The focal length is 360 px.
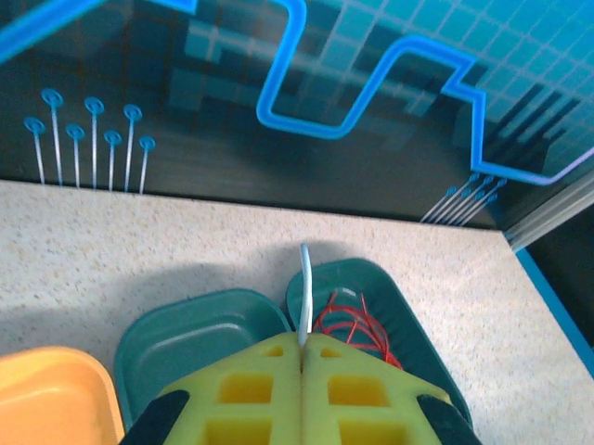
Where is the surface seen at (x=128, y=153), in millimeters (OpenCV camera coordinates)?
(-200, -82, 427)

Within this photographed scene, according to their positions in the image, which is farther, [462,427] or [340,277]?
[340,277]

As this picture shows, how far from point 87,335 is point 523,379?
1.989 feet

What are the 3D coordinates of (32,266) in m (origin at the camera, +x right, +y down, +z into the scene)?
(-0.274, 0.046, 0.371)

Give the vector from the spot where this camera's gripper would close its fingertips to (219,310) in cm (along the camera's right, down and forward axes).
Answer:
(-8.4, 6.0, 29.3)

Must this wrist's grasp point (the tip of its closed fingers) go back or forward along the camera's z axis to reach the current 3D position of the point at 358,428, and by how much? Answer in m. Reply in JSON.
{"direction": "back", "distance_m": 0.035}

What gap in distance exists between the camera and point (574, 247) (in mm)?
720

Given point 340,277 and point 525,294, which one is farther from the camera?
point 525,294

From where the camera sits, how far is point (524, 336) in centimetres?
61.3

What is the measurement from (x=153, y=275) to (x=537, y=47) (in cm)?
53.1

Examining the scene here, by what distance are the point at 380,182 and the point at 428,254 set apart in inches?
6.71

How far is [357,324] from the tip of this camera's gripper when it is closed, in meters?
0.402

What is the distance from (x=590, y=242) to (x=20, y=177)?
941mm

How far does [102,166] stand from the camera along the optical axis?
43.4cm

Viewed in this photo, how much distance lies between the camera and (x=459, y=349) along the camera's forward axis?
1.763 ft

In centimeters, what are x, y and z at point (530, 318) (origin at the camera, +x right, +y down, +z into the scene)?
(42.3, 17.5, 64.8)

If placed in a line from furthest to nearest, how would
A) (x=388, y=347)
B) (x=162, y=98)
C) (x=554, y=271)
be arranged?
(x=554, y=271) > (x=388, y=347) > (x=162, y=98)

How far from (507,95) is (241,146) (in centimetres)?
36.3

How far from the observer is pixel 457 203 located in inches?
26.56

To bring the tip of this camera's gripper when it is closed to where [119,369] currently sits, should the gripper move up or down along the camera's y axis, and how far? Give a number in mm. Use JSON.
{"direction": "down", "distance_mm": 84}

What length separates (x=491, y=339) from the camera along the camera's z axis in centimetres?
57.5

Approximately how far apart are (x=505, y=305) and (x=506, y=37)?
450mm

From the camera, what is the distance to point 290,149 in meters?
0.479

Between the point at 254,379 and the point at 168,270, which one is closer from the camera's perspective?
the point at 254,379

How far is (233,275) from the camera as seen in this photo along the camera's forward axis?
45.9cm

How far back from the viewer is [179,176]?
0.474m

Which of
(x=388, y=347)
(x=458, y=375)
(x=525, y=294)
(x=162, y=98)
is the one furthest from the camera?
(x=525, y=294)
